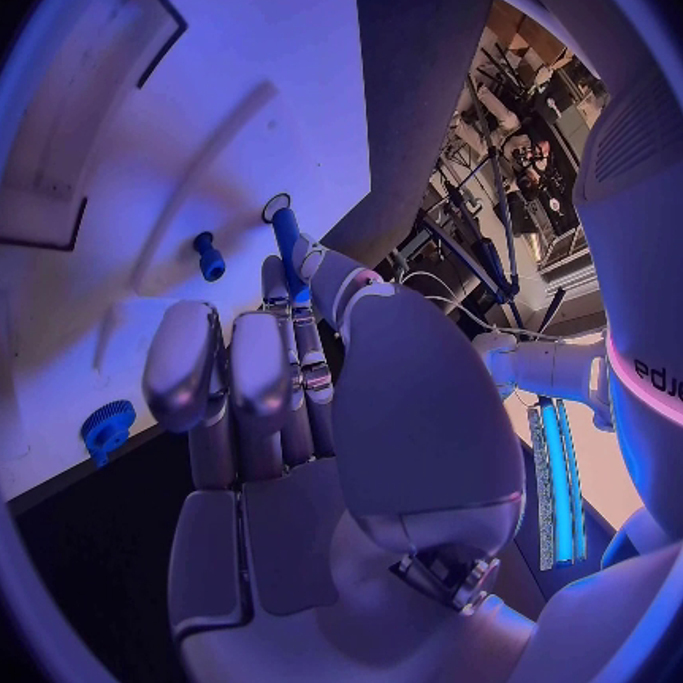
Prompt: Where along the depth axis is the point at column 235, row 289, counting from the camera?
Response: Roughly 6.8 in.

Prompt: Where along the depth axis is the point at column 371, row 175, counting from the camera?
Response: Roughly 7.7 in.

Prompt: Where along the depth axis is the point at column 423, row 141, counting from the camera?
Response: Roughly 7.9 in.

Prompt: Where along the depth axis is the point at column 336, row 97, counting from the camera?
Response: Roughly 3.6 in.

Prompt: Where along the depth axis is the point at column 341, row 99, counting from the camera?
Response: Roughly 3.7 in.

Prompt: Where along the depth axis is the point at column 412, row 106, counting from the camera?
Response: Roughly 5.4 in.

